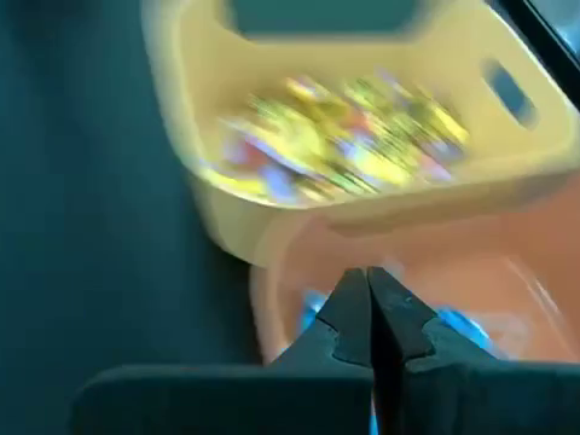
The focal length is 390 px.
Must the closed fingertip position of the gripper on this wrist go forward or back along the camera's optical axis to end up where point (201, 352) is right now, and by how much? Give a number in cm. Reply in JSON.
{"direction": "forward", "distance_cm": 15.2}

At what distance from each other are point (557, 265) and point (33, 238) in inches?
15.48

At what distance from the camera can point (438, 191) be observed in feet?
0.78

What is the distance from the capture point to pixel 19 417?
23.0cm

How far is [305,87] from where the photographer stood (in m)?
0.36

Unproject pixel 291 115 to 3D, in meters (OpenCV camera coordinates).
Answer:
(0.002, -0.090, 0.348)

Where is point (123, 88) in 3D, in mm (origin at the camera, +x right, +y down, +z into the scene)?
(-148, -115, 361)

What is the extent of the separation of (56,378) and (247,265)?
0.13 m

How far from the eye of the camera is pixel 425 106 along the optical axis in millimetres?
368

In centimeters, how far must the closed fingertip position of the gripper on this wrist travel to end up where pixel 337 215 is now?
11.9

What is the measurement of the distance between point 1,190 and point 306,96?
0.25m

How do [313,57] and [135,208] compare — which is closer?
[135,208]

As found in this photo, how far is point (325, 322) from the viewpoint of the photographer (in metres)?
0.07

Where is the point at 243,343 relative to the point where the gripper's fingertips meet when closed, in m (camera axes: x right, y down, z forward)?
(-0.050, 0.066, 0.158)

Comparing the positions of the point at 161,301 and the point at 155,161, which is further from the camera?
the point at 155,161

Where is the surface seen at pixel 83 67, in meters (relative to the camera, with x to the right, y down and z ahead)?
(-0.185, -0.136, 0.367)

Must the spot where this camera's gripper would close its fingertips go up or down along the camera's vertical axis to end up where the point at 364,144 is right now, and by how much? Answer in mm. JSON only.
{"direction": "up", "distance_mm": 83}

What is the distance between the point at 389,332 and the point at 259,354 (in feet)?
0.68

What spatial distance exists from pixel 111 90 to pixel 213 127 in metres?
0.10

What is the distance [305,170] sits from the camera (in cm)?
31.9

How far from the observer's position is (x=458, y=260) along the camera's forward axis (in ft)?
1.02

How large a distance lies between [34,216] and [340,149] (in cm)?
23.6

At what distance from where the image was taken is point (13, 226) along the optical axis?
0.930 feet

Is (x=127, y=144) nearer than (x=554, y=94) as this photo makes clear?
No

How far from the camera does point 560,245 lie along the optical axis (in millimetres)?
293
